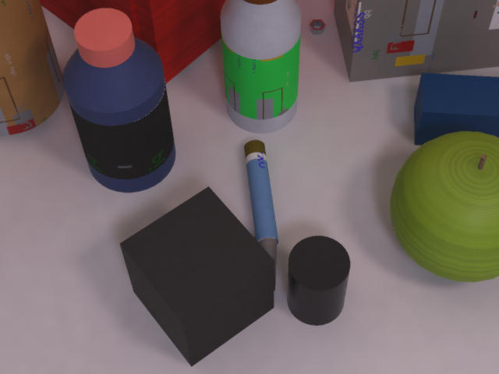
Query: How far from the camera would you say the marker at column 261, row 198 is in cm? Use a full sentence.
Result: Relative to the camera, the marker at column 261, row 198 sits at a depth of 52.4 centimeters.
Query: I'd like to know the distance between the bottle at column 119, row 103 and the marker at column 261, row 198. I need it in cm. Use a full sentence.
Result: Measured point to point, the bottle at column 119, row 103 and the marker at column 261, row 198 are 10.5 centimeters apart.
Query: Estimate the depth separation of the nut at column 318, row 23 relative to the bottle at column 119, row 103. I need it in cm. Use a full sentence.
Result: How much farther the nut at column 318, row 23 is than the bottle at column 119, row 103 from the camera: 13.8 centimeters.
